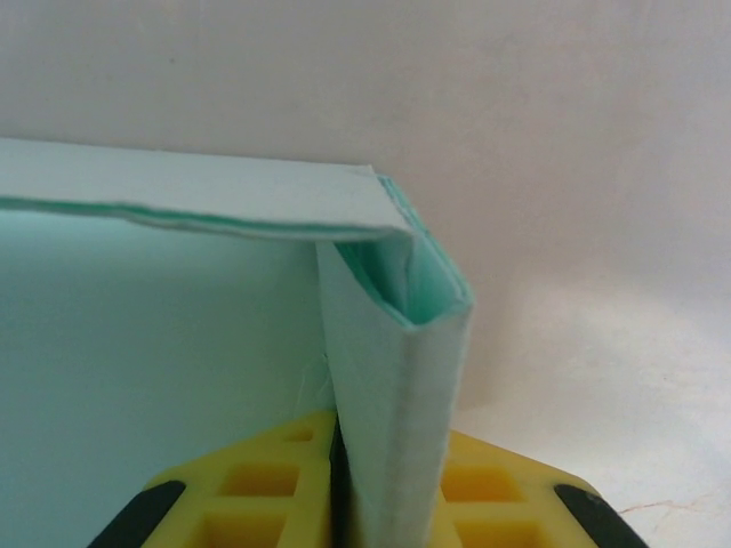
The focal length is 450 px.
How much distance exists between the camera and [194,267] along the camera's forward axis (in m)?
0.075

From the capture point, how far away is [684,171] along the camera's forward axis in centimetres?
7.6

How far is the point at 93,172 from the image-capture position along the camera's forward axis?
61 mm

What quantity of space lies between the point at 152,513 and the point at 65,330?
39mm

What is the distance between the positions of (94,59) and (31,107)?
0.038 feet

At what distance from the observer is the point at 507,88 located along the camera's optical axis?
0.067 meters

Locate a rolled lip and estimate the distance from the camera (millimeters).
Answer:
(417,287), 58 millimeters

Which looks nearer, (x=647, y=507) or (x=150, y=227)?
(x=150, y=227)

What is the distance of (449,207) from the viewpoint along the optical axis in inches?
2.94

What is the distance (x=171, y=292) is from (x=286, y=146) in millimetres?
32

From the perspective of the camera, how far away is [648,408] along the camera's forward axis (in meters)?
0.100

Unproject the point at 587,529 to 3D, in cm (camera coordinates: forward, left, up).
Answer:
(5.4, -2.7, -3.1)

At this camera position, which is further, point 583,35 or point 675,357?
point 675,357

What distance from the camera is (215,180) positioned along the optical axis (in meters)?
0.062

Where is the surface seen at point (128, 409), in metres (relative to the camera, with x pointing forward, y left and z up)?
(0.086, 0.045, -0.026)

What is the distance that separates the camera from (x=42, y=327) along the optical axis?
0.077m

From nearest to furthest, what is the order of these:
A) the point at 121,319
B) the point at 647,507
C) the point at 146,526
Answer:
the point at 146,526 → the point at 121,319 → the point at 647,507
